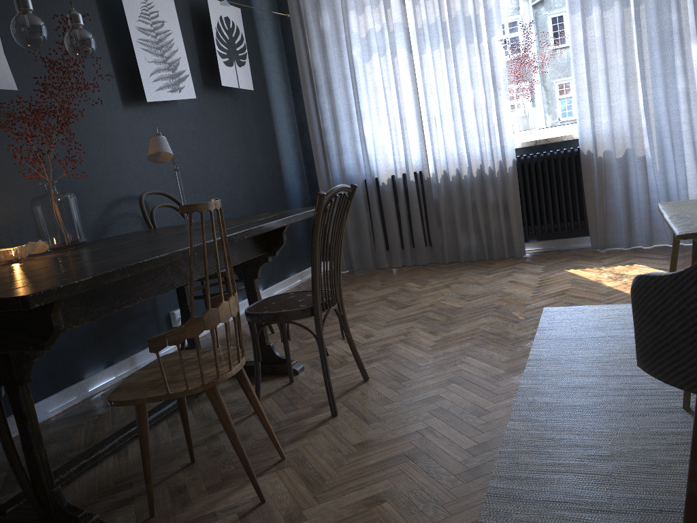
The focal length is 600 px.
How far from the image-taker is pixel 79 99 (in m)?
3.04

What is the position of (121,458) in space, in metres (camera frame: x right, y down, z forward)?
(-0.80, 0.66, 2.14)

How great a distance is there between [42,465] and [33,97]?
6.09 ft

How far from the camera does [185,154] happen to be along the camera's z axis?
3768 millimetres

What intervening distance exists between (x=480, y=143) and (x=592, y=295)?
65.0 inches

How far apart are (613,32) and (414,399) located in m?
3.05

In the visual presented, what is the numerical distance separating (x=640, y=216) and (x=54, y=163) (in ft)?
11.9

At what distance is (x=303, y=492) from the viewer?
1715 mm

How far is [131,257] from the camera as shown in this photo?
5.66 feet

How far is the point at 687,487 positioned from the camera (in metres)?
1.26

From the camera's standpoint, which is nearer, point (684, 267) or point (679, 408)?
point (679, 408)

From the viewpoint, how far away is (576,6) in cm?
402

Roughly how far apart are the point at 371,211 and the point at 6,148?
2.81 meters

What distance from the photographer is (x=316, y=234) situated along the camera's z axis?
211 centimetres

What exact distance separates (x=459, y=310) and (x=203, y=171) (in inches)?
73.9

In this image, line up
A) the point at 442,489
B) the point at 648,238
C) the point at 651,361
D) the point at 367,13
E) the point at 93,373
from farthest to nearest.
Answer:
1. the point at 367,13
2. the point at 648,238
3. the point at 93,373
4. the point at 442,489
5. the point at 651,361

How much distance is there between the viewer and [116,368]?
121 inches

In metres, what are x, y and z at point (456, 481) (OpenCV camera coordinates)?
(0.29, 0.57, 1.64)

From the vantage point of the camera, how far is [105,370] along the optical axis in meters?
3.02

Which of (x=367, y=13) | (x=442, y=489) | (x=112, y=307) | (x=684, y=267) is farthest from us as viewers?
(x=367, y=13)

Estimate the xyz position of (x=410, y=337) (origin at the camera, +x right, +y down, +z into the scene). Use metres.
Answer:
(0.31, 0.33, 3.00)

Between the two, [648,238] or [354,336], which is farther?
[648,238]

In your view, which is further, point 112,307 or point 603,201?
point 603,201
